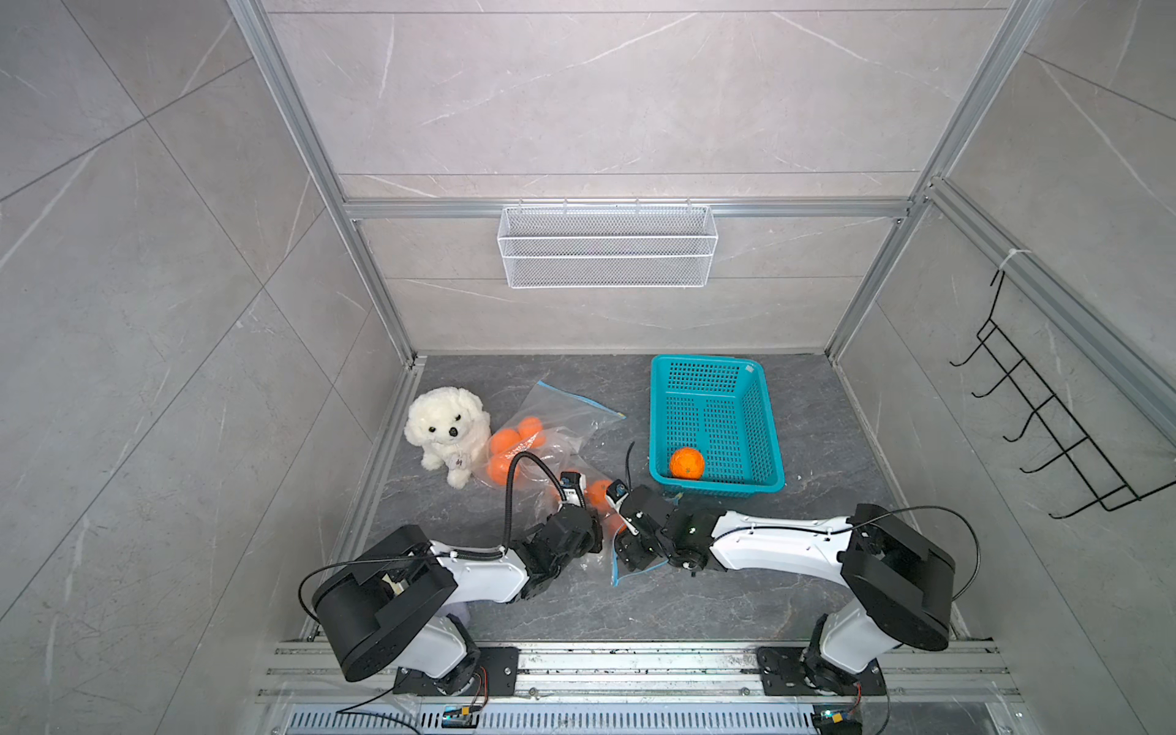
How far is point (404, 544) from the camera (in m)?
0.483
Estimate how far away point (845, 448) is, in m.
1.041
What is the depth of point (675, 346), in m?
1.267
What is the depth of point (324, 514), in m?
0.907
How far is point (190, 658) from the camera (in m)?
0.621
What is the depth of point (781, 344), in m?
1.254
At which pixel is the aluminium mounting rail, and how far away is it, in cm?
(702, 673), 76.2 cm
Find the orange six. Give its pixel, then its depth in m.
(527, 426), 1.005 m
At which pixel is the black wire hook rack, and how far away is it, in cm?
(1111, 492), 58.9 cm
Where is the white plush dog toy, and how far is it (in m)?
(452, 425), 0.862 m
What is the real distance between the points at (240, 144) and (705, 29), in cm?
75.5
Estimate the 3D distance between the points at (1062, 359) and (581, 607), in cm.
86.6
